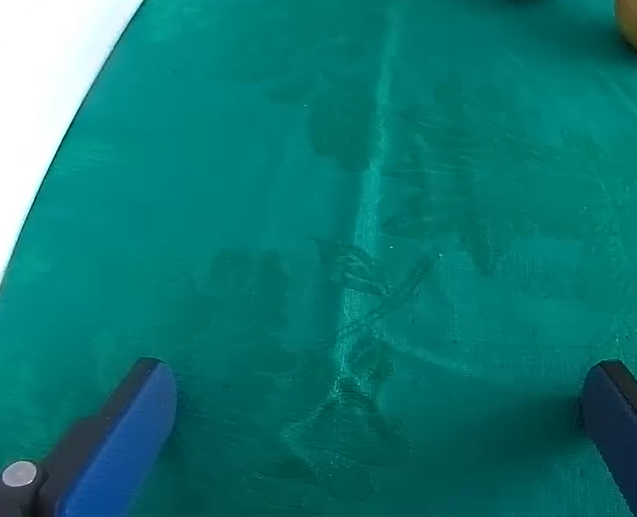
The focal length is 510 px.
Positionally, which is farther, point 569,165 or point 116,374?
point 569,165

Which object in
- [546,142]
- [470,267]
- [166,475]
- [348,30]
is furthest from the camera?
[348,30]

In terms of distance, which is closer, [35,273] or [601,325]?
[601,325]

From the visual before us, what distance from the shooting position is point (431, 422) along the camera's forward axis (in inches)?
4.36

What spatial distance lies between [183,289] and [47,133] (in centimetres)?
8.8

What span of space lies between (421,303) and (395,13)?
0.458ft

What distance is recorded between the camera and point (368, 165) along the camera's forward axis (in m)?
0.15

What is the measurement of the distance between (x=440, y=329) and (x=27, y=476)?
0.10 metres

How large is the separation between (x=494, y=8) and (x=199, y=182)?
0.15 metres

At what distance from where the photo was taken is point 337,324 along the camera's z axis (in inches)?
5.00

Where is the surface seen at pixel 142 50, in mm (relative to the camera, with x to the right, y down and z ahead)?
(-80, -90, 207)

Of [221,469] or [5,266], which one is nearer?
[221,469]

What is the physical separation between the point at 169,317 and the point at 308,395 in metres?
0.04

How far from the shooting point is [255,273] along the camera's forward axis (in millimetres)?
137

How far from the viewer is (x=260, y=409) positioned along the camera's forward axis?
11.7 cm

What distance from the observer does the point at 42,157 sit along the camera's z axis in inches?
6.52

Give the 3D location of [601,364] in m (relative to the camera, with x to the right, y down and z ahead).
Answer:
(0.062, 0.025, 0.100)

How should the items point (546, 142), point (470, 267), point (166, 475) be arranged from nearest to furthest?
1. point (166, 475)
2. point (470, 267)
3. point (546, 142)

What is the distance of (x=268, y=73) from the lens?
18.6 cm

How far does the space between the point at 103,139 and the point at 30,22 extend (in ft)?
0.17

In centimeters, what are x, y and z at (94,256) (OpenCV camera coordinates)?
(-6.8, 0.0, 14.6)

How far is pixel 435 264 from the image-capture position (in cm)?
13.4

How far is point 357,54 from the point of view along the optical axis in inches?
7.38
